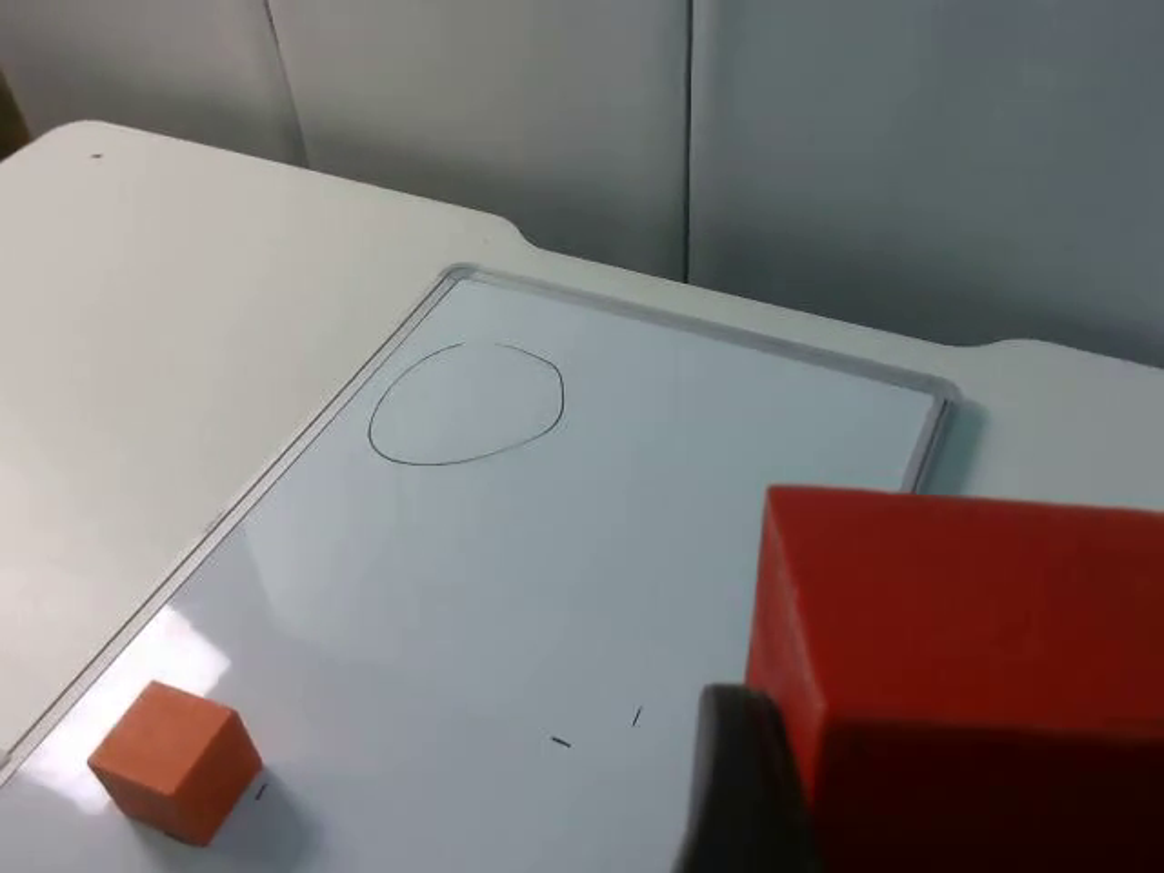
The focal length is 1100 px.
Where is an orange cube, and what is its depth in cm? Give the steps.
Location: (175, 764)
Endpoints: (120, 720), (235, 800)
Apparent size = sqrt((235 - 120)**2 + (800 - 720)**2) = 140 px
True size ~ 6.7 cm
Depth = focal length * true size / apparent size = 1100 * 6.7 / 140 = 52.6 cm
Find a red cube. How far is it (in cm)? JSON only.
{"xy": [955, 653], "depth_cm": 9.7}
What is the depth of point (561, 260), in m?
0.877
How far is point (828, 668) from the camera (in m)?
0.095
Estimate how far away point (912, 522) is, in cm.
12.1
